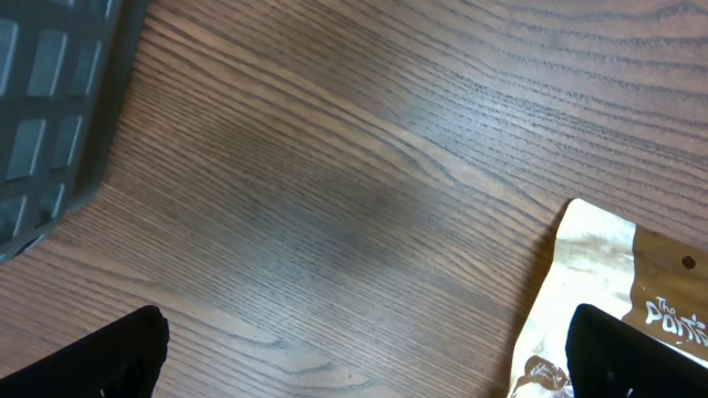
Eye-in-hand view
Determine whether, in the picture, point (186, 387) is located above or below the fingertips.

Below

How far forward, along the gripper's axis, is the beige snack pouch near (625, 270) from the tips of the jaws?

~0.110 meters

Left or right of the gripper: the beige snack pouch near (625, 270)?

Right

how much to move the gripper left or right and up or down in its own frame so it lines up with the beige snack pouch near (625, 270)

Right: 0.169 meters, then down: 0.065 meters

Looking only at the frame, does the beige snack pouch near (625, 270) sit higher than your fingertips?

Yes

